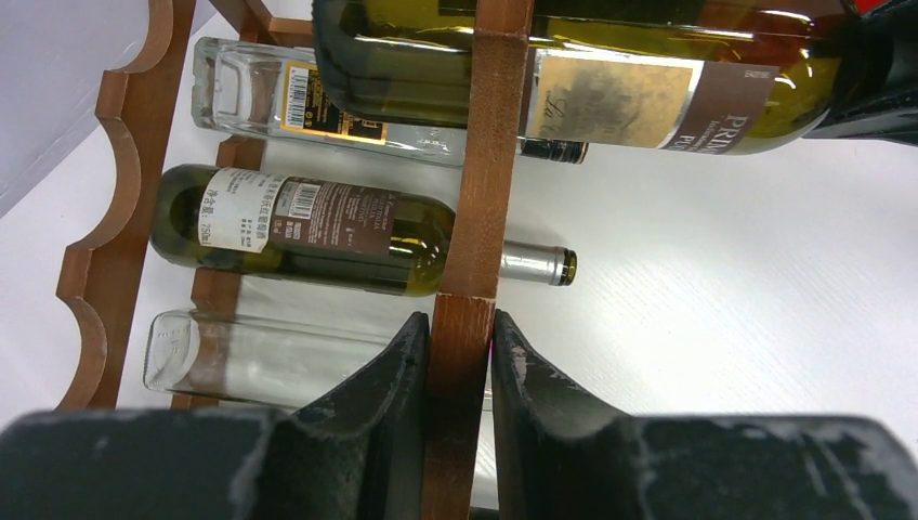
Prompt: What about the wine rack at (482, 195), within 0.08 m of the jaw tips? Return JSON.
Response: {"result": true}

